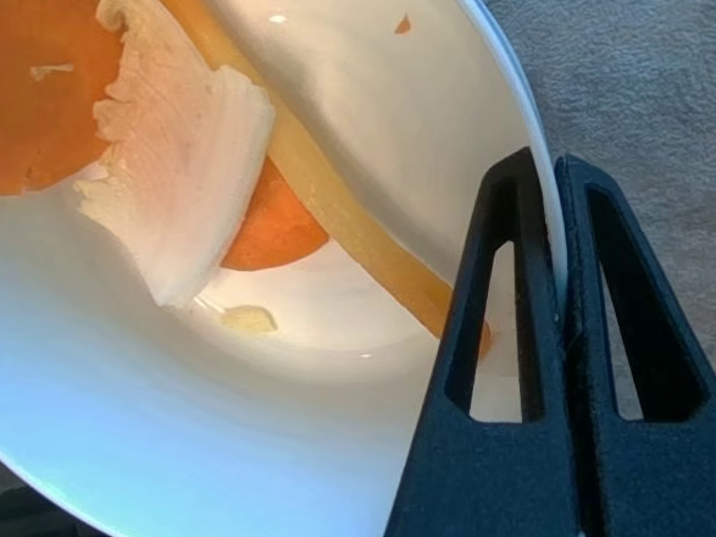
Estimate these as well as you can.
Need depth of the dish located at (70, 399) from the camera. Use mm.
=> 161
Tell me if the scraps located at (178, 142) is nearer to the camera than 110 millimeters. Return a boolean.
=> False
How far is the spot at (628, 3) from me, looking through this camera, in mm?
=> 680
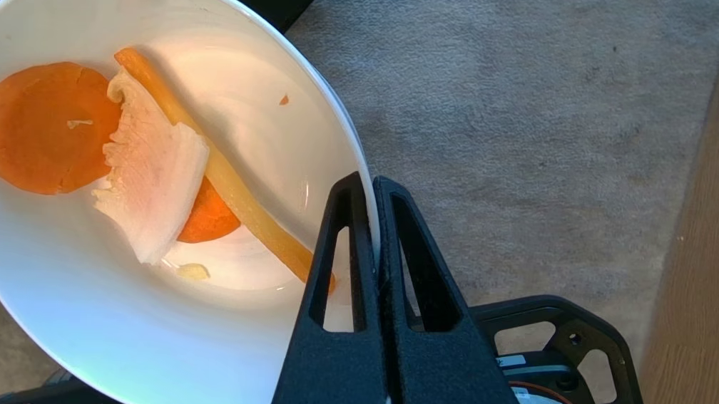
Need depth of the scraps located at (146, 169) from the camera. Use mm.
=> 143
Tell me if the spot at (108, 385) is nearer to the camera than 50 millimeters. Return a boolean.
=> False
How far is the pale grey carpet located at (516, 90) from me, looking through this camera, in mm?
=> 723
